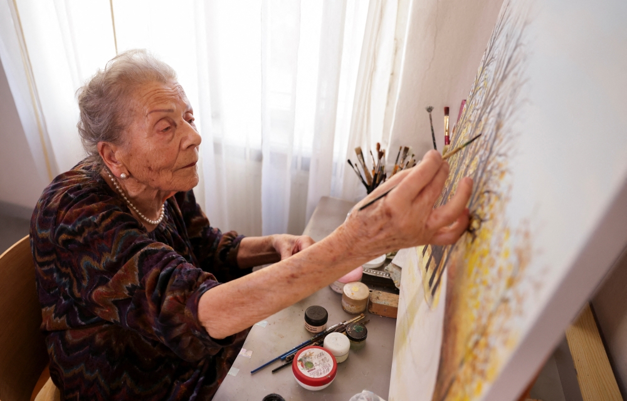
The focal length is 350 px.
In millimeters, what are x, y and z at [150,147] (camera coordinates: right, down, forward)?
(-395, -128, 856)

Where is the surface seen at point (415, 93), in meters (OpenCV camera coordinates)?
(0.36, -0.38, 1.26)

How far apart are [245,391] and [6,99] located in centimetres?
225

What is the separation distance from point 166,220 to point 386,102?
89 cm

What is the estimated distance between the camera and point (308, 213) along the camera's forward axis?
163 centimetres

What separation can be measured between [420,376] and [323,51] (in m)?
1.11

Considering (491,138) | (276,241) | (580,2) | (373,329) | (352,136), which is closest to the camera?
(580,2)

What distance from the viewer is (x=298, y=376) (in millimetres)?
733

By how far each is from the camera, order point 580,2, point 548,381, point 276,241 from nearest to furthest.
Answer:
point 580,2, point 548,381, point 276,241

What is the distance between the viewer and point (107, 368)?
0.87 metres

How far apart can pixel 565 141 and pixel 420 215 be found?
20 cm

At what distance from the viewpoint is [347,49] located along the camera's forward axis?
1296 mm

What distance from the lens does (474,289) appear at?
414mm

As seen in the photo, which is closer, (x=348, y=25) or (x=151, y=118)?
(x=151, y=118)

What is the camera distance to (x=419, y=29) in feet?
3.82

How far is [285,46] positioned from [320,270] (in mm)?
1037

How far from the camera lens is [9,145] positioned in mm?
2148

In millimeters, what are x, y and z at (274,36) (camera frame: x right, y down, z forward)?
(-147, -615, 1323)

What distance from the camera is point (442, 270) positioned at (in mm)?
553

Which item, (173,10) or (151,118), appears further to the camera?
(173,10)

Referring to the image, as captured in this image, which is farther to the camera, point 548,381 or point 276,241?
point 276,241

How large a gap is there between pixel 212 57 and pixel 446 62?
911 mm

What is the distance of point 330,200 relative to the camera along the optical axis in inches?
58.6
